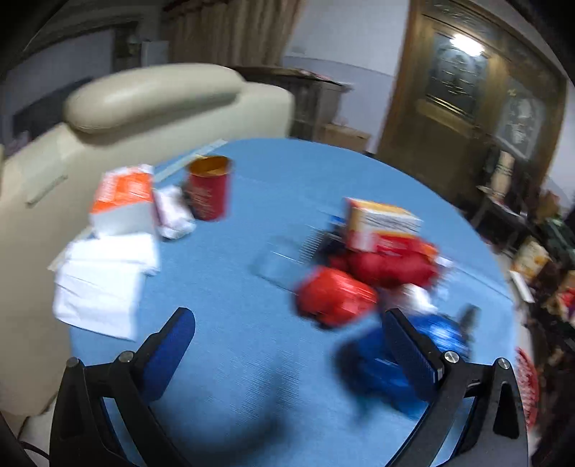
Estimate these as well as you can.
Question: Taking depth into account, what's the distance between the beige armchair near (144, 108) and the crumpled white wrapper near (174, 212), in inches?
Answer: Around 11.0 inches, point to point.

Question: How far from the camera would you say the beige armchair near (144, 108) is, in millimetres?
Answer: Close to 325 millimetres.

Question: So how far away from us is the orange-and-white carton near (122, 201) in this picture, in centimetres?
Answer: I'd estimate 21.7 centimetres.

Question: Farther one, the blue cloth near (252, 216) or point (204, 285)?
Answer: The blue cloth near (252, 216) sits farther back.

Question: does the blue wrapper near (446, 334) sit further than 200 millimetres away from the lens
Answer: no

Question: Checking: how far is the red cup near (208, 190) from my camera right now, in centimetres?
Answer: Around 27.3 centimetres.

